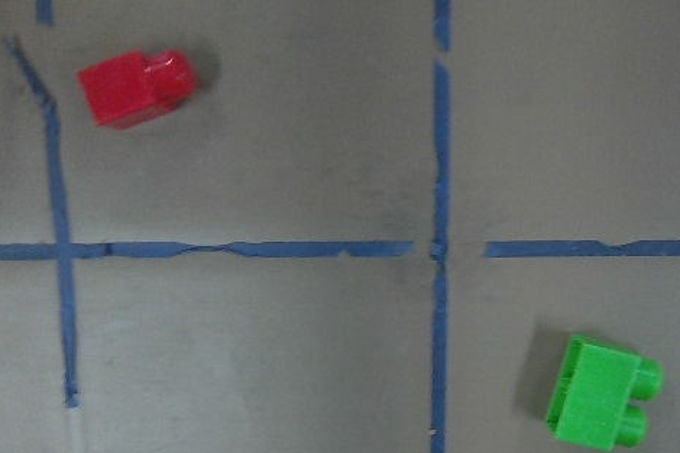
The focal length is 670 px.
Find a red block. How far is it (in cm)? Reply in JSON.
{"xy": [130, 89], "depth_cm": 37.9}
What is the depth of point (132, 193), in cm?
42.0
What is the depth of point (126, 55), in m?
0.377
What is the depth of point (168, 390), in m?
0.443
